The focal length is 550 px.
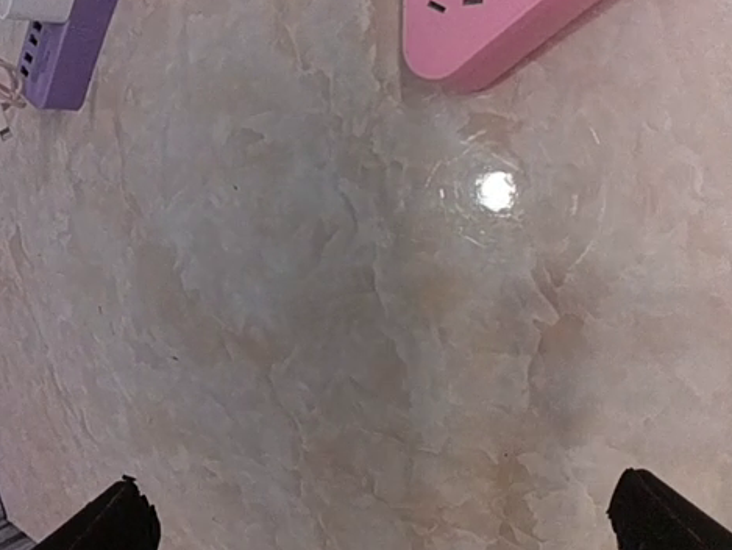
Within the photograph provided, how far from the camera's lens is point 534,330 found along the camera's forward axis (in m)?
0.21

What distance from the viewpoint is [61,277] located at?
355 mm

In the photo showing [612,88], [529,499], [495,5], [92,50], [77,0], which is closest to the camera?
[495,5]

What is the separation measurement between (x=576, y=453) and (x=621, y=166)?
0.12 meters

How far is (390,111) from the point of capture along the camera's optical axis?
0.734ft

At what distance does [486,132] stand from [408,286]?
0.239 ft

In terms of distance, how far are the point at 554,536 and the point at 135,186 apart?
291 millimetres

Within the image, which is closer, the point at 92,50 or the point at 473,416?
the point at 473,416

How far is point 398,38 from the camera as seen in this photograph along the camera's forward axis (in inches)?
8.47

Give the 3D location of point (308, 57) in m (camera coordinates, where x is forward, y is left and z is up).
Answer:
(0.235, 0.026, 0.098)

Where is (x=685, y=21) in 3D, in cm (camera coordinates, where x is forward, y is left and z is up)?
(16.4, -11.8, 9.1)

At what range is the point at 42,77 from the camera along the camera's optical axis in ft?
0.93

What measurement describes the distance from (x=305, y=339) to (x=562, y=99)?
0.525ft

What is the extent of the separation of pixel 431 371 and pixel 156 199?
17.8 cm

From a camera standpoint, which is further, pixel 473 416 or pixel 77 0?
pixel 77 0

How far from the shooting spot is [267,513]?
0.998 feet

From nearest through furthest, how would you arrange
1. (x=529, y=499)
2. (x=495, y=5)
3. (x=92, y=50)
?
(x=495, y=5), (x=529, y=499), (x=92, y=50)

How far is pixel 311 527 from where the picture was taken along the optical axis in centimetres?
29.1

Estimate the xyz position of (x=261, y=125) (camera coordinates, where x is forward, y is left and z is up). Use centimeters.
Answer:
(25.3, 5.0, 7.1)

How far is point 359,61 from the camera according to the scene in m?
0.23

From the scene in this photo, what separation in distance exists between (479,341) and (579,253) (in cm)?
5.5

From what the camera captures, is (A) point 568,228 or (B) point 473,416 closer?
(A) point 568,228

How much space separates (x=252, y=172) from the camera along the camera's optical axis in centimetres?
26.1
